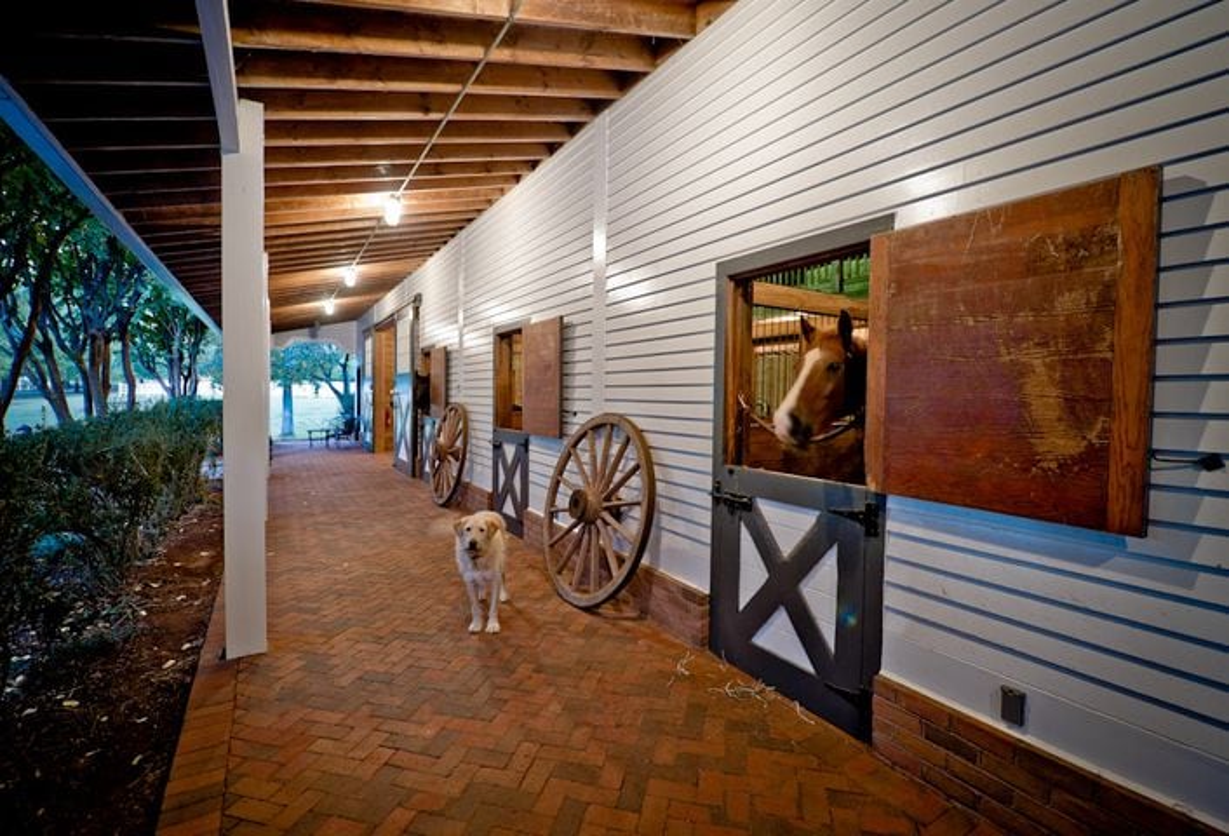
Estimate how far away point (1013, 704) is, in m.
2.223
